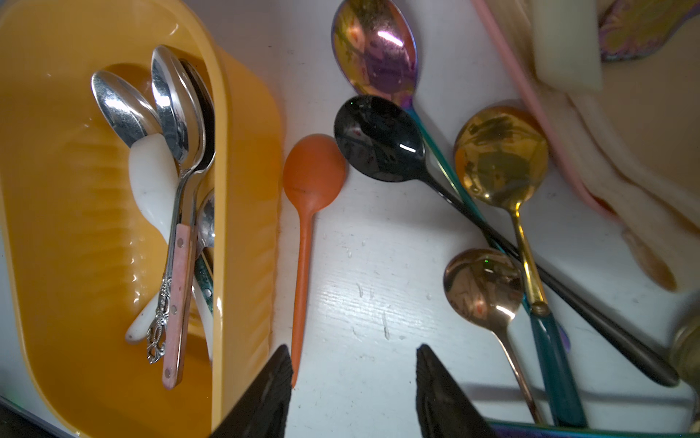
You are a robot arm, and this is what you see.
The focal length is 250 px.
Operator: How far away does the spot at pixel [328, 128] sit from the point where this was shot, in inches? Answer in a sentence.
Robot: The spot at pixel [328, 128] has a depth from the camera of 6.0 in.
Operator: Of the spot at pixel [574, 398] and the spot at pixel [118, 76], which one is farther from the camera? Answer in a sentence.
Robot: Of the two, the spot at pixel [118, 76] and the spot at pixel [574, 398], the farther is the spot at pixel [118, 76].
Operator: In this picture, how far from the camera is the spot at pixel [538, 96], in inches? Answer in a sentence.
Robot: The distance between the lens and the spot at pixel [538, 96] is 4.6 in.
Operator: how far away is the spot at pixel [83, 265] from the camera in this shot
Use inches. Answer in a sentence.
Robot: Relative to the camera, the spot at pixel [83, 265] sits at a depth of 7.3 in.
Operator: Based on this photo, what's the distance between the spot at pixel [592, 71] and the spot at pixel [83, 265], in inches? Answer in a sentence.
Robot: The direct distance between the spot at pixel [592, 71] and the spot at pixel [83, 265] works out to 12.9 in.
